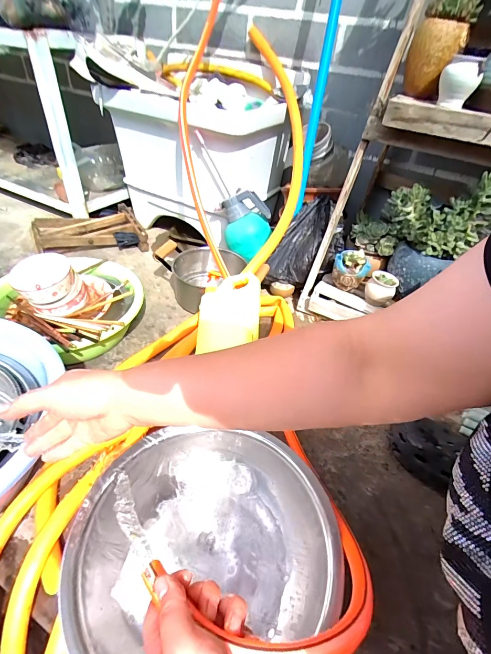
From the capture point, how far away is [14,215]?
1.284m

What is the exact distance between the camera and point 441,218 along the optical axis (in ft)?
2.435

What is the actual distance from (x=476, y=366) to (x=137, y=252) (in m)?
1.094

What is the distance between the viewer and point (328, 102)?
1084 millimetres

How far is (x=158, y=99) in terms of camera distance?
0.903 metres

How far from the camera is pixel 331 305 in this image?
89.3cm

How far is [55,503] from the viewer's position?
0.518 meters

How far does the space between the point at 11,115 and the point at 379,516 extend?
93.93 inches

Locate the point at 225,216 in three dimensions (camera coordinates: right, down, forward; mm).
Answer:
(-59, -334, 1005)

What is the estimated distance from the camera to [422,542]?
1.796 ft

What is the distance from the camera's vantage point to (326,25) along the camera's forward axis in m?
0.955

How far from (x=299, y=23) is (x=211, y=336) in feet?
3.302

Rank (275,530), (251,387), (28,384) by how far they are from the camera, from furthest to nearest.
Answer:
1. (28,384)
2. (275,530)
3. (251,387)

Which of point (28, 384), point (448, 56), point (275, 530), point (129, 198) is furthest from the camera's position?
point (129, 198)

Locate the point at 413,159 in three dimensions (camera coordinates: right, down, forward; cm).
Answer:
(51.0, -50.8, 100.9)

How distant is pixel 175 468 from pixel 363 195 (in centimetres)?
93.4

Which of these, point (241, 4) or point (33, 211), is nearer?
point (241, 4)

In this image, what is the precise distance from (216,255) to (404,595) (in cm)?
73.3

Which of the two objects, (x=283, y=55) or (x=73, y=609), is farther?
(x=283, y=55)

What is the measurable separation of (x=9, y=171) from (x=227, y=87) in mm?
992

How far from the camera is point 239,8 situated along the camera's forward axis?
1.067m

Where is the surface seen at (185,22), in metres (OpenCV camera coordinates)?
(-0.213, -1.083, 1.181)

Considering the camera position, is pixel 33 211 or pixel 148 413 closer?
pixel 148 413
